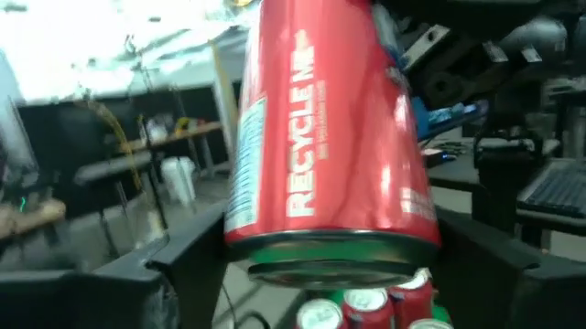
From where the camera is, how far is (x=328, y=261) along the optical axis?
0.238ft

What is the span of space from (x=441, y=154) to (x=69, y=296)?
138.1cm

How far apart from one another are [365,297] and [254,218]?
362 mm

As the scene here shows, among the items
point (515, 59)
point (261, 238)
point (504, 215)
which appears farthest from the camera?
point (504, 215)

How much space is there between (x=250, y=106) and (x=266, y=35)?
0.086 feet

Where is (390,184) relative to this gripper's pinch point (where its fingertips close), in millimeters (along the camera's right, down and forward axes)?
(14, -15, -33)

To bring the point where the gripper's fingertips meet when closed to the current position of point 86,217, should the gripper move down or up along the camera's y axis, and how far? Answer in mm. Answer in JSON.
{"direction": "down", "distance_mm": 498}

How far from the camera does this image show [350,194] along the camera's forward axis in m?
0.073

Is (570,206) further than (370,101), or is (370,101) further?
(570,206)

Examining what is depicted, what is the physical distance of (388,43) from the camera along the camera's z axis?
0.100 meters

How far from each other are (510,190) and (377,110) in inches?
20.62

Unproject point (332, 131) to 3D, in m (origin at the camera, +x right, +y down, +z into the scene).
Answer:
(0.010, -0.010, 0.080)

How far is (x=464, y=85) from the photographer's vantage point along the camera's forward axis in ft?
0.574

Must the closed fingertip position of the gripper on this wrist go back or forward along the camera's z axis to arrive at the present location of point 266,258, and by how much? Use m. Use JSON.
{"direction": "back", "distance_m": 0.035}

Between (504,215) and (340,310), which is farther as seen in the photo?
(504,215)

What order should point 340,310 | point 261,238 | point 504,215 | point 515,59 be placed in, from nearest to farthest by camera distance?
point 261,238
point 515,59
point 340,310
point 504,215

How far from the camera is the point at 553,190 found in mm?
972

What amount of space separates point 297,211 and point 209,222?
2.8 centimetres

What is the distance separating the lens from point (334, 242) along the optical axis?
0.230ft

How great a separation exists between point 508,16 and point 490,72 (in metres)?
0.057

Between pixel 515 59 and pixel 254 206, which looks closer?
pixel 254 206

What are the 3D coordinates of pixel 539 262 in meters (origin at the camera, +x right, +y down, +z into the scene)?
(0.050, 0.020, 0.060)

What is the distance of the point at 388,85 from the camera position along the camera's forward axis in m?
0.090

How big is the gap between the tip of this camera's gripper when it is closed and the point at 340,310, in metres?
0.315

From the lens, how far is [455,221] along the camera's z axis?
0.083 m

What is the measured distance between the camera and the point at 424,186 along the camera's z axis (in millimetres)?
83

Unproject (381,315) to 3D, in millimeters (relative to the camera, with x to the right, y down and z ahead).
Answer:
(105, 181, 358)
